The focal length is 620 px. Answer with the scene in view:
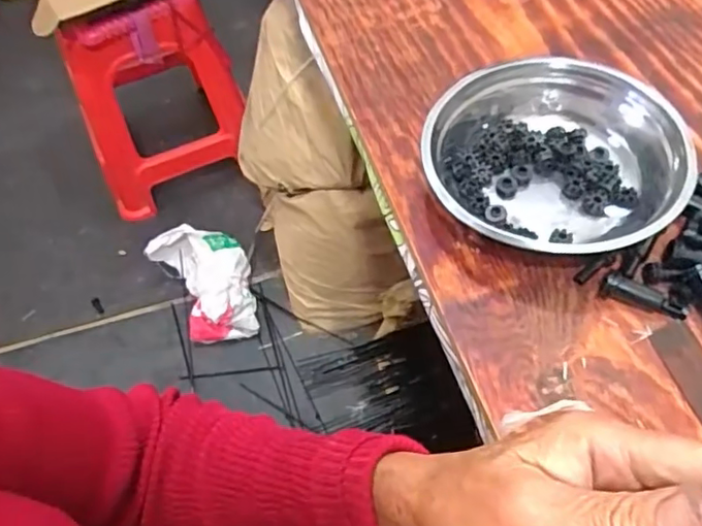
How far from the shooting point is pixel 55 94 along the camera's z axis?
1700mm

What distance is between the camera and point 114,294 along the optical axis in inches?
57.41

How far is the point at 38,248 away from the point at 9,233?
0.112m

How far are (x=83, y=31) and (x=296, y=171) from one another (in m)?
0.521

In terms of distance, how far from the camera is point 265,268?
144.2 centimetres

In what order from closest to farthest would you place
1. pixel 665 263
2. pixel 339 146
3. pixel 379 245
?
pixel 665 263 < pixel 339 146 < pixel 379 245

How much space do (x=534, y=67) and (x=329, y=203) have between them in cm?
55.8

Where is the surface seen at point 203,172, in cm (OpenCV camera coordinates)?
(-38.9, -23.9, 164.3)

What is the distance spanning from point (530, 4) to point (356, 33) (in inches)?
8.49

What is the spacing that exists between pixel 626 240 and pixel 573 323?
0.261 feet

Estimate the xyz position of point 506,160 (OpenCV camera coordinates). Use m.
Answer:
(0.149, -0.099, 0.597)

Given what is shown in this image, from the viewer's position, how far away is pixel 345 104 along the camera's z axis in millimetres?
679

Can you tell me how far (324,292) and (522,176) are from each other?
2.478 ft

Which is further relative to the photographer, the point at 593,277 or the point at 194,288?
the point at 194,288

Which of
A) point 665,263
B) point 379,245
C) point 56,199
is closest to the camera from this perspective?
point 665,263

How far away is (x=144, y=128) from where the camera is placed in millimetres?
1776

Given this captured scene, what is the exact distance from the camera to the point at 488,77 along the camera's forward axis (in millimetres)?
601

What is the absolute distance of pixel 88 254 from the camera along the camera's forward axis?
5.001 feet

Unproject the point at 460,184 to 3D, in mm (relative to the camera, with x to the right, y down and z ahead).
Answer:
(102, -74, 579)

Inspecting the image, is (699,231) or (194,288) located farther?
(194,288)

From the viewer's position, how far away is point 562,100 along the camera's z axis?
60.2cm

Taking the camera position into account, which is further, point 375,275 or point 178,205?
point 178,205

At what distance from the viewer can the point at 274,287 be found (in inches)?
56.97
